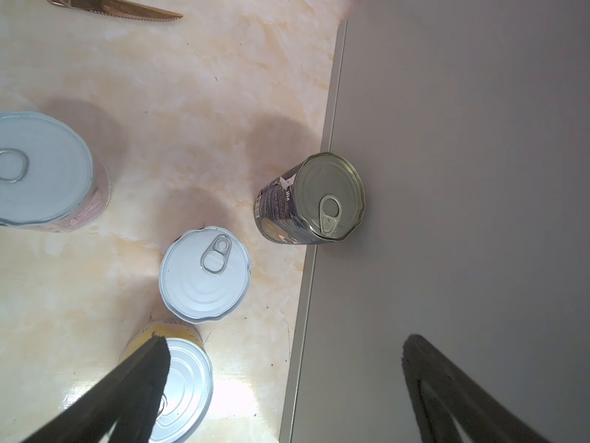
To get my fingers lined up with the white-lidded can at column 205, row 274, which way and how far do I move sideways in cm? Answer in JSON. Use signs: + is right. Answer: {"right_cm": -6.3}
How far is the fingertip position from the pink-labelled can at column 25, row 169 in cm? Answer in JSON. Answer: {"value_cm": 20.1}
teleop check: sideways distance from claw to the tall dark-labelled can at column 308, row 199 in cm? Answer in JSON. Count right as positive. Answer: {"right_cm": 2.4}
The yellow-labelled can at column 189, row 383, left of the hand or right of it? Answer in JSON. Answer: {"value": "left"}
